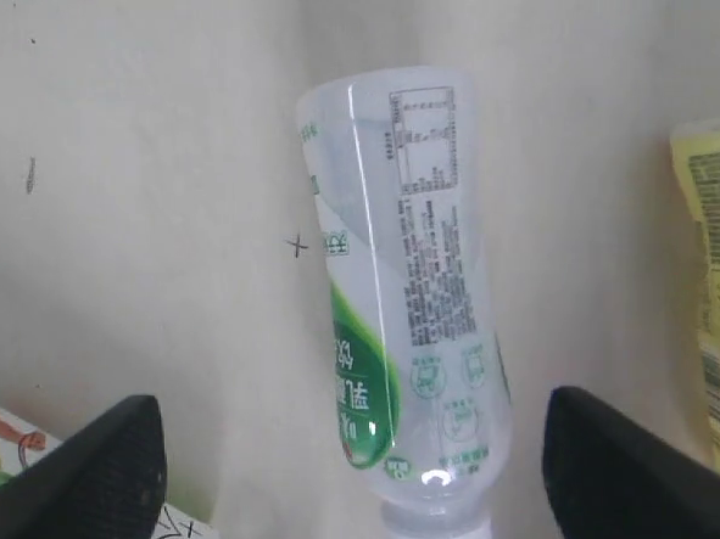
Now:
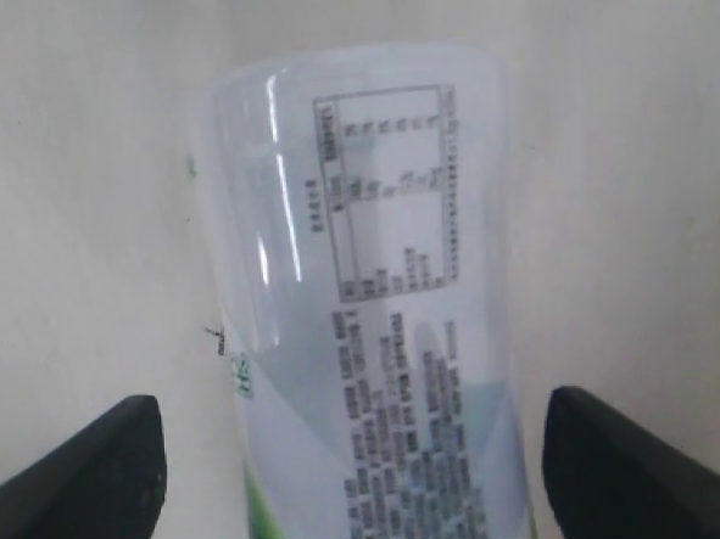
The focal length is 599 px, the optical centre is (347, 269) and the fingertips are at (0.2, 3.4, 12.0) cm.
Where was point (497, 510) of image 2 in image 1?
[480, 308]
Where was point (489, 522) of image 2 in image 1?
[474, 312]
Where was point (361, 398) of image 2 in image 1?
[412, 244]
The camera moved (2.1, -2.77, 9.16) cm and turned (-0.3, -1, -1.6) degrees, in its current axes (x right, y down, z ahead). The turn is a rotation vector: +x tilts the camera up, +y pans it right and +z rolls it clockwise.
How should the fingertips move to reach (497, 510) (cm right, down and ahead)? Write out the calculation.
Match in image 1: (480, 308)
Lens distortion: small
With the camera's turn undone = (480, 308) rotated by (0.3, 1, 1.6) degrees = (490, 309)
Disparity in y = 309 - 510 = -201 px
Pixels from centre = 309 - 269 = 40 px
Depth = (focal length * move down - pixels from centre * move ahead) / disparity = (599 * (-2.77) - 40 * 9.16) / (-201) = (-1659.23 - 366.4) / (-201) = -2025.63 / (-201) = 10.1 cm
Right of the camera = (x - centre x) * depth / focal length = (497 - 347) * 10.1 / 599 = 2.5 cm
Down from the camera = (y - centre y) * depth / focal length = (510 - 269) * 10.1 / 599 = 4.1 cm
From the fingertips = (right, down, depth) - fingertips = (2.5, 4.1, 10.1) - (0.2, 3.4, 12.0) = (2.3, 0.7, -1.9) cm
Is that point where the fingertips would close? maybe
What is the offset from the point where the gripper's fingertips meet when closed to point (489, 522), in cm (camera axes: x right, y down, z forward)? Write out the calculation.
Match in image 1: (474, 312)
Lens distortion: small
With the camera's turn undone = (474, 312) rotated by (0.3, 1, 1.6) degrees = (484, 313)
Disparity in y = 313 - 522 = -209 px
Pixels from centre = 313 - 269 = 44 px
Depth = (focal length * move down - pixels from centre * move ahead) / disparity = (599 * (-2.77) - 44 * 9.16) / (-209) = (-1659.23 - 403.04) / (-209) = -2062.27 / (-209) = 9.9 cm
Right of the camera = (x - centre x) * depth / focal length = (489 - 347) * 9.9 / 599 = 2.3 cm
Down from the camera = (y - centre y) * depth / focal length = (522 - 269) * 9.9 / 599 = 4.2 cm
From the fingertips = (right, down, depth) - fingertips = (2.3, 4.2, 9.9) - (0.2, 3.4, 12.0) = (2.1, 0.8, -2.1) cm
Is that point where the fingertips would close? maybe
